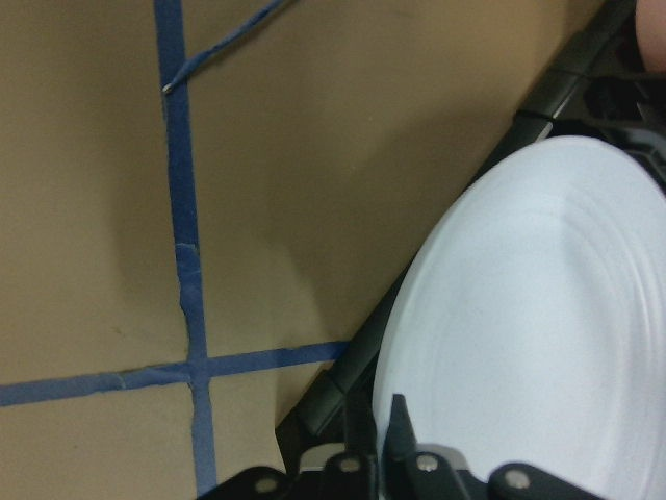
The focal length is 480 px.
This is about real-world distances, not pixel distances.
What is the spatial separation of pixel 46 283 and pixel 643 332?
0.27 metres

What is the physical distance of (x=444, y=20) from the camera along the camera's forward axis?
0.699 ft

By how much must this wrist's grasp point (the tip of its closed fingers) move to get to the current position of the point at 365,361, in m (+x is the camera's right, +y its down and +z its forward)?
(0.001, -0.006, 0.063)

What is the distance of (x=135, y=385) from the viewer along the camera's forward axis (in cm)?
20.5

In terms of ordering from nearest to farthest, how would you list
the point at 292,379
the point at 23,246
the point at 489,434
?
the point at 23,246
the point at 489,434
the point at 292,379

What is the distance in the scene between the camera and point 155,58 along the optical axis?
0.18m

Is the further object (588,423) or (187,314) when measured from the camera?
(588,423)

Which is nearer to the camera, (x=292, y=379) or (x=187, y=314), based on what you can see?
(x=187, y=314)

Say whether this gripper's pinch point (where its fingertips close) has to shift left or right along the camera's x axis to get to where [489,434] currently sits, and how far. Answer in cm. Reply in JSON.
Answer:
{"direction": "right", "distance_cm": 5.2}

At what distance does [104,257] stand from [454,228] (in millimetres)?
134

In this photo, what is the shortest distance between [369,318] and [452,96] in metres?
0.11

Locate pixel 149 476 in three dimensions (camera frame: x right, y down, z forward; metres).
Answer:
(-0.085, 0.102, 0.216)

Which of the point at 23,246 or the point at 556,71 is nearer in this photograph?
the point at 23,246

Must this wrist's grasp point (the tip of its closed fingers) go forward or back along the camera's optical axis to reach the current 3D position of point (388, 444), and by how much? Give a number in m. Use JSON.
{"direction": "back", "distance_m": 0.034}

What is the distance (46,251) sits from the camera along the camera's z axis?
0.597 feet

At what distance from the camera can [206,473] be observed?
22.4 centimetres

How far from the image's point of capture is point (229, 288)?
0.21 meters

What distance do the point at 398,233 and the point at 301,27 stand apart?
0.324 feet

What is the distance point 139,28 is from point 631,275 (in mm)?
233

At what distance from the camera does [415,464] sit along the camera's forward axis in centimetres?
11.3

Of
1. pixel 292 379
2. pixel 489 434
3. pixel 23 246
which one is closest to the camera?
pixel 23 246

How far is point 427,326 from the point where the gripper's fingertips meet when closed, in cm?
4.0

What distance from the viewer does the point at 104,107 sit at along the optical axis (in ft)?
0.58

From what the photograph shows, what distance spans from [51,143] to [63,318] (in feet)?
0.22

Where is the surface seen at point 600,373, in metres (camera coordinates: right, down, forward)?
(0.126, 0.060, 0.231)

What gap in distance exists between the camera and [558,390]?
8.60 inches

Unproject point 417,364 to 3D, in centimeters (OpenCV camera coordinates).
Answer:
(2.9, 4.2, 17.4)
